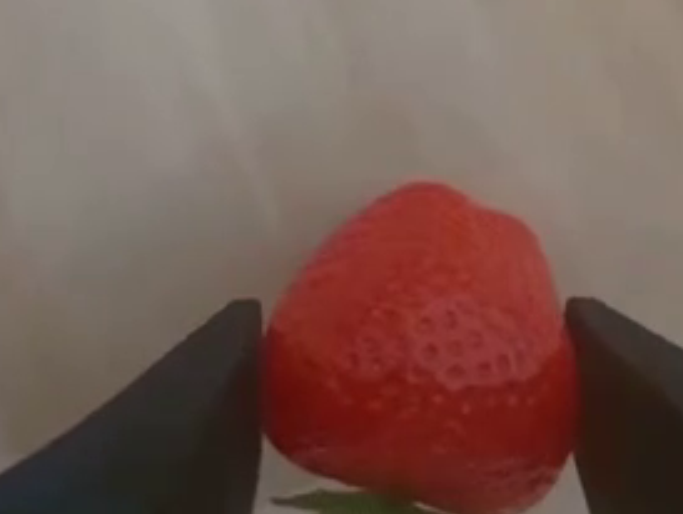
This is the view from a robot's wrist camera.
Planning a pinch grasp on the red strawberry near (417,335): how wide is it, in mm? 36
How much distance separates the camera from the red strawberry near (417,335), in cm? 9.0
